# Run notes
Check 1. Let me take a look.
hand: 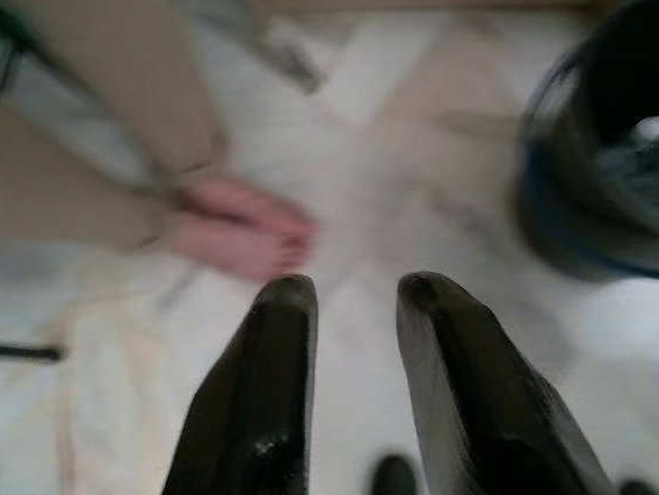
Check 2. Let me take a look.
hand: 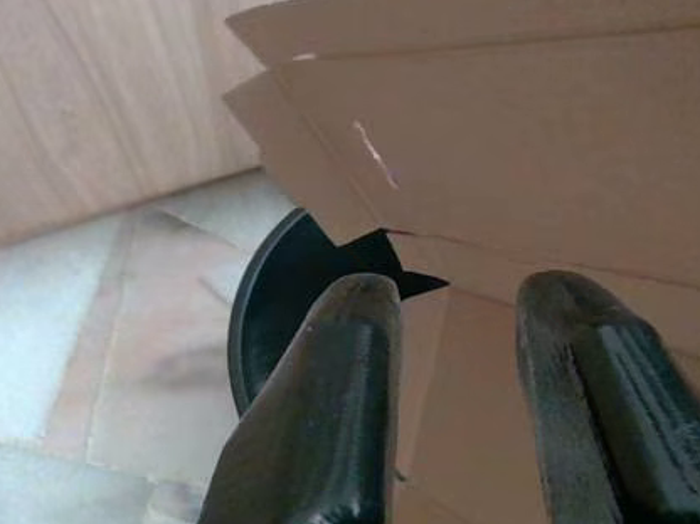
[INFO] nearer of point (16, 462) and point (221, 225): Point (16, 462)
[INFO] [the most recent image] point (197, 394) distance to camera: 74.9 centimetres
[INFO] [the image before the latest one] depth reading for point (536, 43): 82.2 centimetres
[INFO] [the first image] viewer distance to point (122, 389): 69.7 centimetres
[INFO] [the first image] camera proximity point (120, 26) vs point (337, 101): Point (120, 26)
